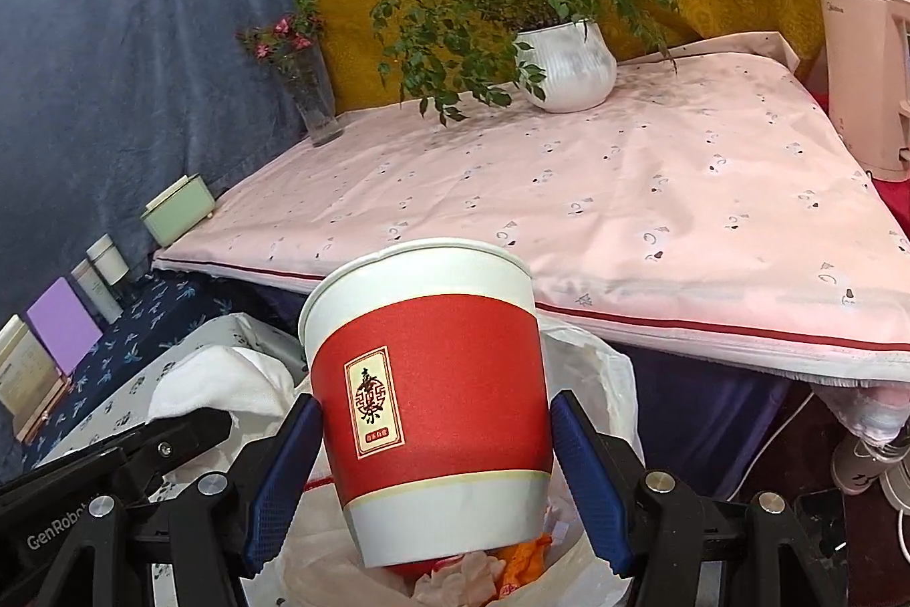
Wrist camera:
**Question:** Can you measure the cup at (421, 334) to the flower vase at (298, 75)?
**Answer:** About 1.128 m.

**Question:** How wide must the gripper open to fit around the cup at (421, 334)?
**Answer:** About 0.063 m.

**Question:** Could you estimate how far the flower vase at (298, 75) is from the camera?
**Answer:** About 0.974 m.

